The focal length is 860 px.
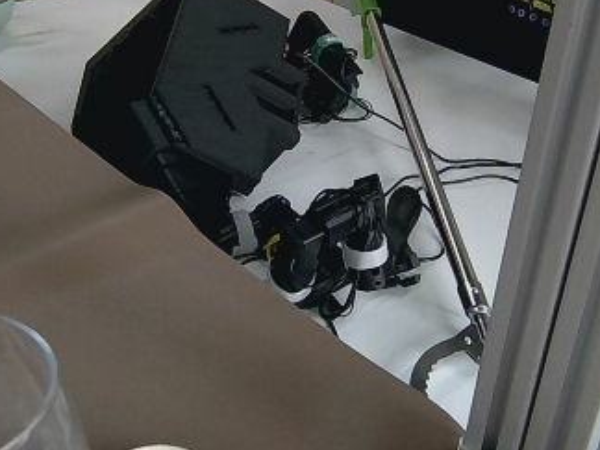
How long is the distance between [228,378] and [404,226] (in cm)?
34.7

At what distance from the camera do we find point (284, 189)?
3.017 feet

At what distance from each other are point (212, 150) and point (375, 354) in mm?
227

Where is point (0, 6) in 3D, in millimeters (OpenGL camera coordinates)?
(-438, 320, -1228)

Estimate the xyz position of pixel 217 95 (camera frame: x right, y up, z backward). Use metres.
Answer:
(-0.078, 0.122, -0.800)

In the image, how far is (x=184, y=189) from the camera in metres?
0.766

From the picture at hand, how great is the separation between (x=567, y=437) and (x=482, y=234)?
1.592 feet

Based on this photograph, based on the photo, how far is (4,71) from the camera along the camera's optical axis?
114.5 cm

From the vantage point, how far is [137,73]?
0.816 meters

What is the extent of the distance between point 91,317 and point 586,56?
0.358m

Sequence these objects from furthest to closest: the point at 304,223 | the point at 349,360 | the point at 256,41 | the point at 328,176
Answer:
1. the point at 328,176
2. the point at 256,41
3. the point at 304,223
4. the point at 349,360

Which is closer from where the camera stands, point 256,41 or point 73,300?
point 73,300

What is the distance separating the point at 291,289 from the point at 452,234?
0.185 metres

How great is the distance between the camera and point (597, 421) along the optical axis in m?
0.380

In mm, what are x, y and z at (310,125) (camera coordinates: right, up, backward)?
(13, 125, -1062)

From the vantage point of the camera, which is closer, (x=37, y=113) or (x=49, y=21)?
(x=37, y=113)

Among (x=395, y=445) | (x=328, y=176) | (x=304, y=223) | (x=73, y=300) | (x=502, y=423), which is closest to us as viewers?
(x=502, y=423)

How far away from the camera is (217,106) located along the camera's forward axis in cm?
79.3

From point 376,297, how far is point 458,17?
68.3cm

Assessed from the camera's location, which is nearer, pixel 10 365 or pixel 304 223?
pixel 10 365

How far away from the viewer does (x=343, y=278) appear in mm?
724

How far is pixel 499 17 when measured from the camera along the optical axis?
49.36 inches

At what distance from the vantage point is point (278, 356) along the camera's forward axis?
53.6 centimetres
